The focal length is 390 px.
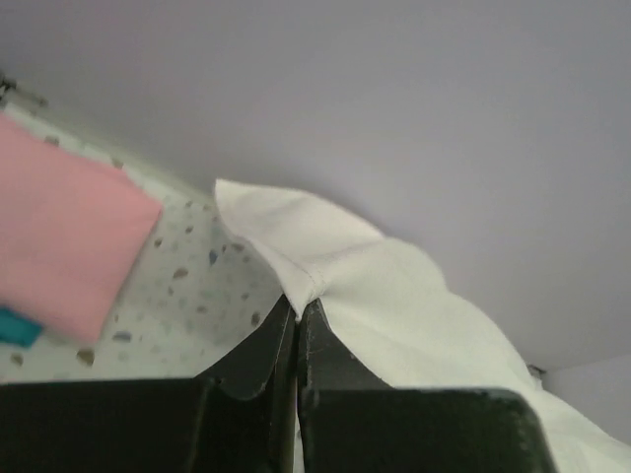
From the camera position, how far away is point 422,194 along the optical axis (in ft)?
1.737

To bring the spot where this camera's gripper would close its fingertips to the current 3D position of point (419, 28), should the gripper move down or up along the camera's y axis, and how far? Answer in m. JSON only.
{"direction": "up", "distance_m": 0.227}

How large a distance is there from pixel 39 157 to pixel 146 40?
0.171 meters

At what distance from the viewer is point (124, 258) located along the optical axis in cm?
41.3

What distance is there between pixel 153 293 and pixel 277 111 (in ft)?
0.865

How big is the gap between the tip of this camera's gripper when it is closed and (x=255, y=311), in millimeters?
396

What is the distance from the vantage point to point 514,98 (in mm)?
402

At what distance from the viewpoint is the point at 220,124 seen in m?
0.487

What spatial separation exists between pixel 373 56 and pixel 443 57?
70 millimetres

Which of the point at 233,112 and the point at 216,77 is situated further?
the point at 233,112

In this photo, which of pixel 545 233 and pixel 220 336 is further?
pixel 545 233

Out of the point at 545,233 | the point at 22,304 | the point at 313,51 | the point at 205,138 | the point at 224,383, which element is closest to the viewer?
the point at 224,383

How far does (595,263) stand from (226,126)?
0.584 meters

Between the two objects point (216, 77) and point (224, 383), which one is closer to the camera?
point (224, 383)

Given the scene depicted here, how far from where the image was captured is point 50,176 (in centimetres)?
40.6

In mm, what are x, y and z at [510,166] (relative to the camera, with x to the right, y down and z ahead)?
(232, -91, 471)

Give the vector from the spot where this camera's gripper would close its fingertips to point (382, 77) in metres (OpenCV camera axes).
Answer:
(0.072, -0.197, 0.259)

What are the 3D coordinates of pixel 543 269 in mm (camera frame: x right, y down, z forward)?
(360, 48, 618)

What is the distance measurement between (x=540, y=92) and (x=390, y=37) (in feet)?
0.545

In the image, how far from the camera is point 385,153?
484mm

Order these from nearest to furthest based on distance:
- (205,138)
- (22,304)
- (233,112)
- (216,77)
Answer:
(22,304), (216,77), (233,112), (205,138)

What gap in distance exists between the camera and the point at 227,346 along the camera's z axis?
48.2 cm

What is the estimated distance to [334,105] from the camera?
44.2cm

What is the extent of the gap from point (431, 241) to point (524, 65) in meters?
0.288

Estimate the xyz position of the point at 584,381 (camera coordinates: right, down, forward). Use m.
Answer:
(0.592, 0.321, 0.856)

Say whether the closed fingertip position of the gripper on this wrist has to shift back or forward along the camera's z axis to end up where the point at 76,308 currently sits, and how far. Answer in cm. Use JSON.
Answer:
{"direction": "forward", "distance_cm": 21.4}

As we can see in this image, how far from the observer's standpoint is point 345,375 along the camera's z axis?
0.075 m
